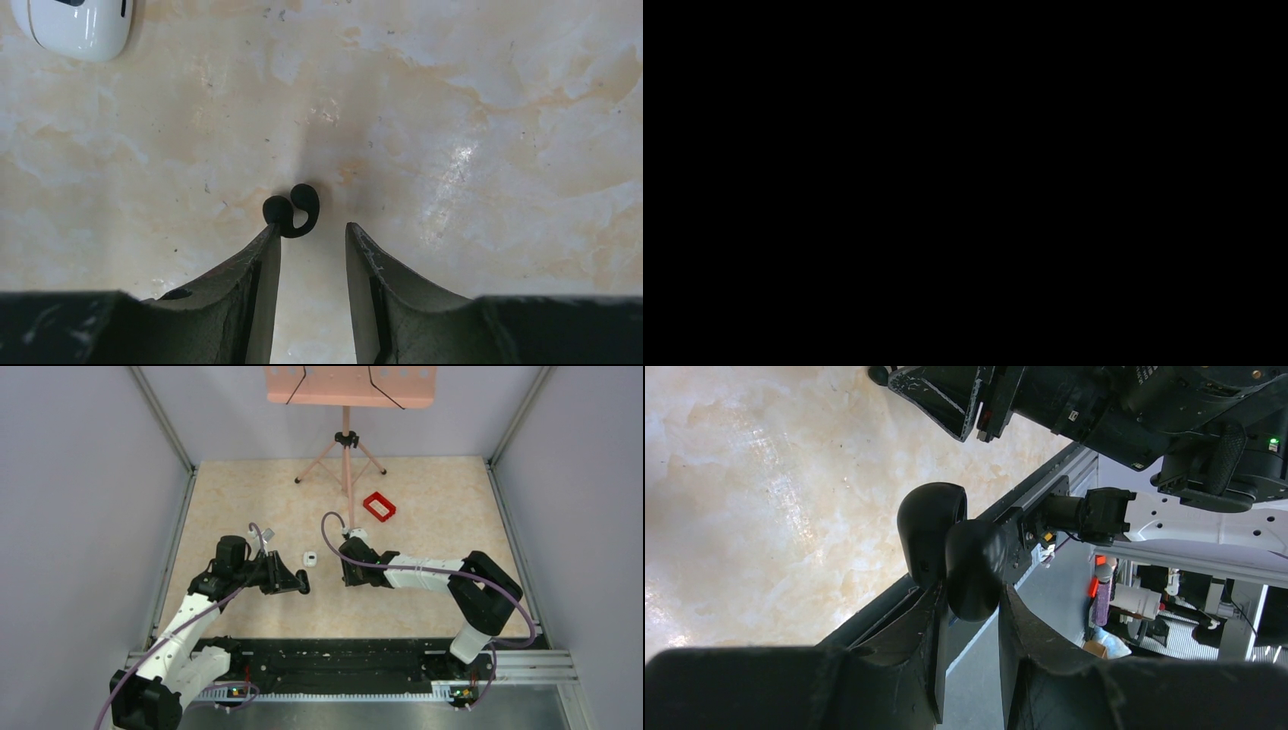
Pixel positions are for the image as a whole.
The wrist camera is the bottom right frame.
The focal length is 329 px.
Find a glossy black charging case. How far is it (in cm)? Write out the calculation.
Pixel: (972, 564)
Edge pixels: (946, 571), (1004, 571)
Size in the image = 1004 - 946 = 58 px
Physical size ≈ 2.1 cm
Distance = focal length * physical size / size in the image = 329 * 2.1 / 58 = 11.9 cm
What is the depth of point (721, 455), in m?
0.194
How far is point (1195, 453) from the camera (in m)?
0.205
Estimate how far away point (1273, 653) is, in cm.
87.1
